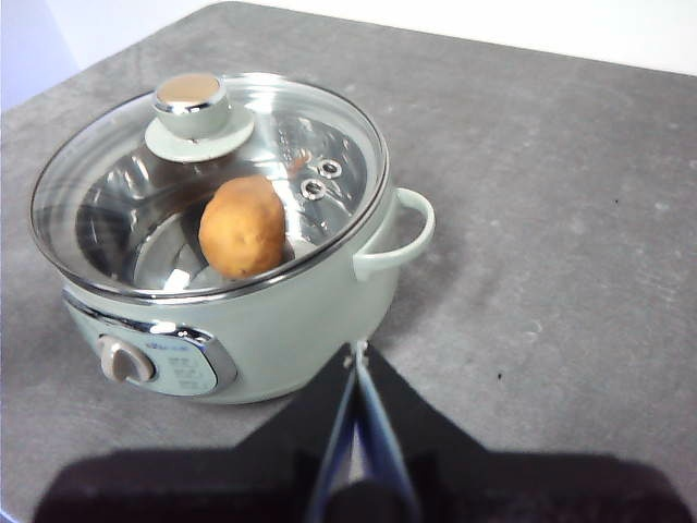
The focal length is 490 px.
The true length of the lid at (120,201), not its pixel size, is 9.1 inches.
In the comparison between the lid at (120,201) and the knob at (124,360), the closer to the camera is the knob.
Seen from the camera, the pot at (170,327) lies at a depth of 10.8 inches.
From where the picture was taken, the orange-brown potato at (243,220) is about 14.0 inches away.
